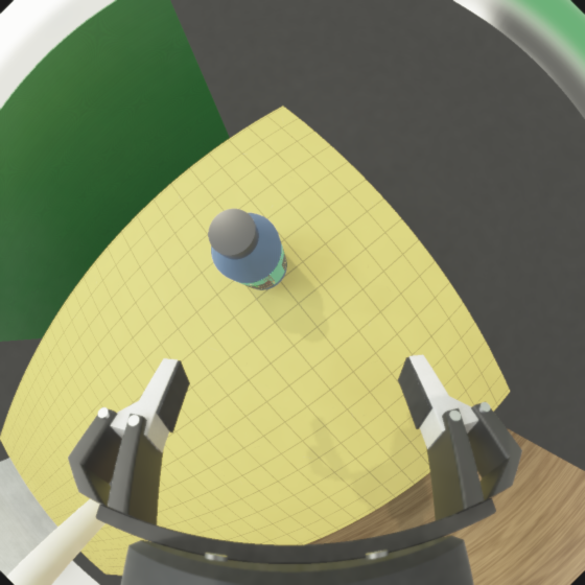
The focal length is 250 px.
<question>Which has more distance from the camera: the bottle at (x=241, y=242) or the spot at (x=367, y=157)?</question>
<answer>the spot at (x=367, y=157)</answer>
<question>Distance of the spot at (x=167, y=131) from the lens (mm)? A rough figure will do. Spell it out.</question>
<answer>five hundred seven millimetres</answer>
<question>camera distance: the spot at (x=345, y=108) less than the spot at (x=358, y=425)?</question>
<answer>no</answer>
